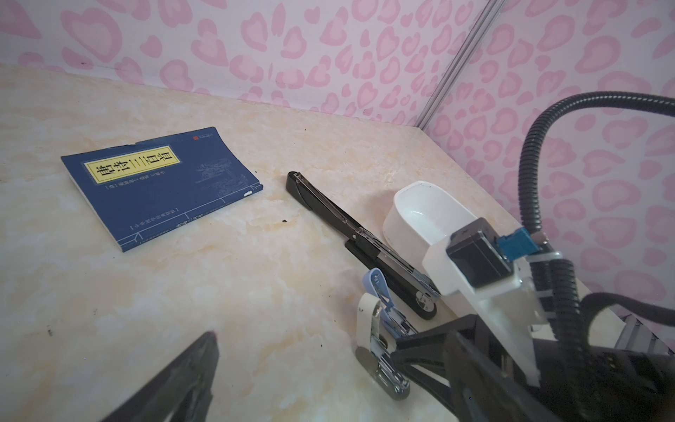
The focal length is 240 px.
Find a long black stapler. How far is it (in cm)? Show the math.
Pixel: (409, 283)
Edge pixels: (288, 173), (436, 308)
Span in pixels = sqrt((436 - 288)**2 + (308 - 173)**2) = 200 px
True span ~ 28.8 cm
Distance from the camera = focal length * true span / span in pixels = 240 * 28.8 / 200 = 34.6 cm
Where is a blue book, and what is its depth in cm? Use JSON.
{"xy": [155, 183], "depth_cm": 29.4}
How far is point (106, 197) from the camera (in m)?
0.259
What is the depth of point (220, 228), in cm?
30.1
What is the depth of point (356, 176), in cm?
50.0
